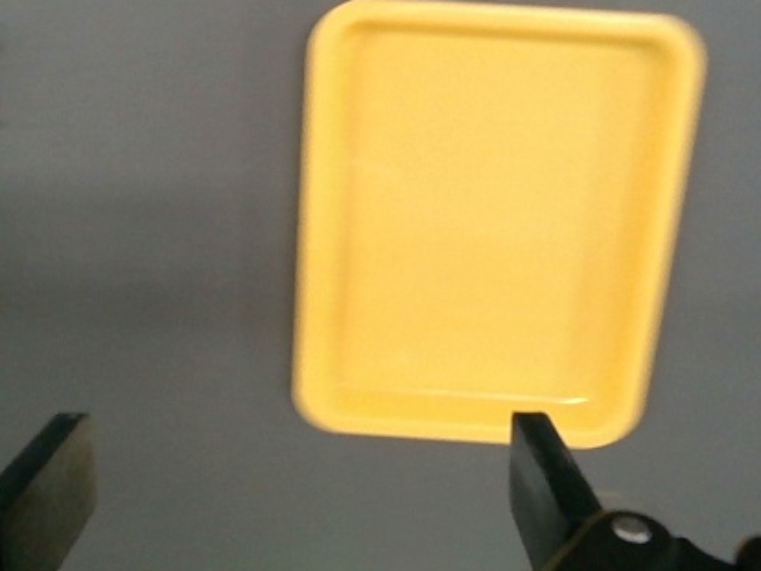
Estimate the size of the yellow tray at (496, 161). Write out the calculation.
True size ≈ 33.7 cm
Edge pixels: (483, 441), (509, 5)
Apparent size = √((509 - 483)² + (441 - 5)²) = 437 px
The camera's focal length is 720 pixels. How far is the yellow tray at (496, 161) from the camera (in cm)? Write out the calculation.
Depth = focal length · true size / apparent size = 720 · 33.7 / 437 = 55.5 cm
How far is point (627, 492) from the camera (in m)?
0.599
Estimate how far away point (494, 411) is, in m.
0.574
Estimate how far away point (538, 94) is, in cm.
51.5
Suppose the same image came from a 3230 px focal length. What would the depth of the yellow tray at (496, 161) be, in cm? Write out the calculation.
Depth = focal length · true size / apparent size = 3230 · 33.7 / 437 = 249.1 cm
